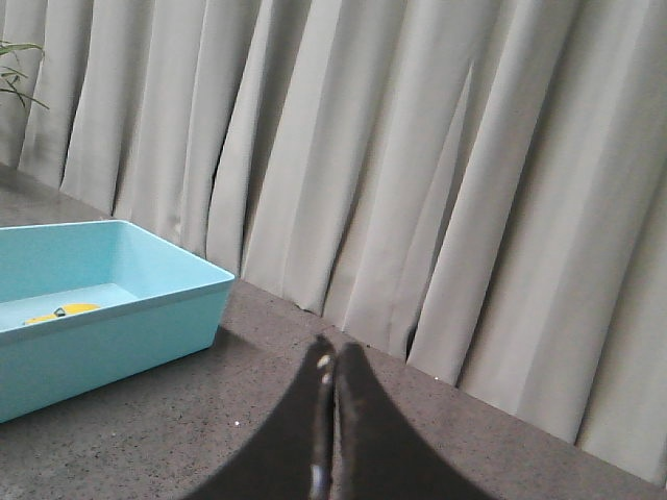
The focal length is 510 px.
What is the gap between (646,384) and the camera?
612 millimetres

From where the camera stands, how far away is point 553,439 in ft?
2.15

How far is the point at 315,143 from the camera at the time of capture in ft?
2.55

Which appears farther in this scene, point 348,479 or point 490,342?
point 490,342

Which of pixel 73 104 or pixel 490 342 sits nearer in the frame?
pixel 490 342

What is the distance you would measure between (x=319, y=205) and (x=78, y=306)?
364 mm

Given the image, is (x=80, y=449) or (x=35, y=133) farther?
(x=35, y=133)

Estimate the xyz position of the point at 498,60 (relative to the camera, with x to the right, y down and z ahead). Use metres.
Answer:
(0.203, -0.225, 0.647)

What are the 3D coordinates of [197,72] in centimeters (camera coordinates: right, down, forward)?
(-24.0, -28.6, 87.9)

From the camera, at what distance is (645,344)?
2.007 ft

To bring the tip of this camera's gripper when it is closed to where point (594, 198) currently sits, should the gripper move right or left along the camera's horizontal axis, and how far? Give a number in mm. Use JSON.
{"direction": "right", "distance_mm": 304}

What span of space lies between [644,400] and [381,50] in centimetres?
56.5

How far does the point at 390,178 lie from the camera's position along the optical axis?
71.6 cm

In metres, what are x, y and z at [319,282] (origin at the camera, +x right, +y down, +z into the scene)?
(-0.029, 0.071, 0.827)

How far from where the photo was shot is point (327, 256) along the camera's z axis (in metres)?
0.81

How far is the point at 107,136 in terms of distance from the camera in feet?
3.47

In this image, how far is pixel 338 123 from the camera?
77.4 centimetres

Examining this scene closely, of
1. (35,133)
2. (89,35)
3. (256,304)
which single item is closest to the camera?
(256,304)

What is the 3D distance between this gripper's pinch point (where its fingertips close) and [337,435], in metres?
0.13

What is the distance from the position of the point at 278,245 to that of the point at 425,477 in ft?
2.61

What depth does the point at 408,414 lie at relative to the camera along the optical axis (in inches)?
24.80

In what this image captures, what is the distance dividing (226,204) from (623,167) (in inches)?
23.79

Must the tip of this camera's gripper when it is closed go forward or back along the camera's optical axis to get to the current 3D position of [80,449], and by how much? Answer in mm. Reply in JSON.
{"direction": "forward", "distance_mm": 335}

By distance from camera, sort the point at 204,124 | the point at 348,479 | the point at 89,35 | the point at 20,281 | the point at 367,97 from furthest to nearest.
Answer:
the point at 89,35
the point at 204,124
the point at 367,97
the point at 20,281
the point at 348,479

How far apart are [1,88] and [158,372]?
3.157 ft

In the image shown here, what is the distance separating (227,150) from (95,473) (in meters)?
0.57

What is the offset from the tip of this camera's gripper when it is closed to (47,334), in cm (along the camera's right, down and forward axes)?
(-25.7, 5.3, 33.8)
